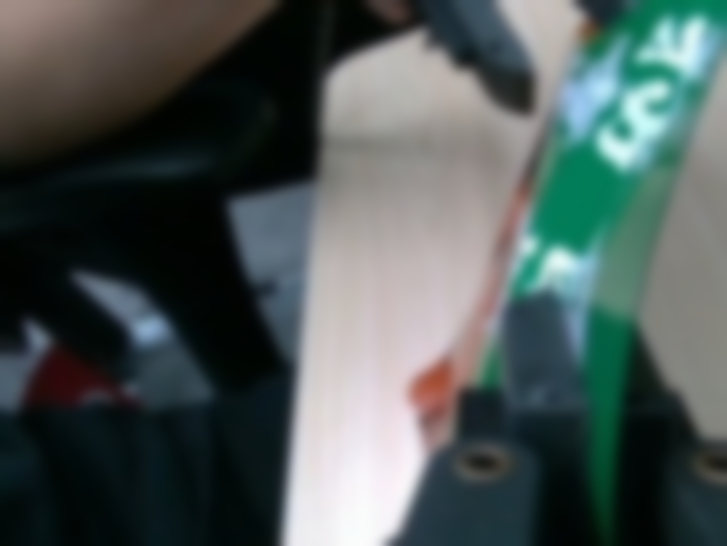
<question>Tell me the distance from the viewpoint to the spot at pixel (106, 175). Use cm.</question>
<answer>The camera is separated from the spot at pixel (106, 175) by 42.5 cm.</answer>
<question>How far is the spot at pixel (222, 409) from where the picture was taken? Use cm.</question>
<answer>From the lens, the spot at pixel (222, 409) is about 43.0 cm away.</answer>
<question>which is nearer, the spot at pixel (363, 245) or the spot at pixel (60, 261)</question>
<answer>Comparing the spot at pixel (363, 245) with the spot at pixel (60, 261), the nearer to the camera is the spot at pixel (363, 245).</answer>
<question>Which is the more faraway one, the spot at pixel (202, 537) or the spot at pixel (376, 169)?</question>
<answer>Given the spot at pixel (202, 537) and the spot at pixel (376, 169), the farther one from the lens is the spot at pixel (376, 169).</answer>
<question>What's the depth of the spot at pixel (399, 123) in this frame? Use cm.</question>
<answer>The spot at pixel (399, 123) lies at roughly 43.2 cm from the camera.</answer>
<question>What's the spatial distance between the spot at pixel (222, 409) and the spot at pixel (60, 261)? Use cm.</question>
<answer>From the spot at pixel (222, 409) to the spot at pixel (60, 261) it is 112.4 cm.</answer>
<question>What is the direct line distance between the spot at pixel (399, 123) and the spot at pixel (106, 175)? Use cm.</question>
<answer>In the real scene, the spot at pixel (399, 123) and the spot at pixel (106, 175) are separated by 16.5 cm, point to point.</answer>
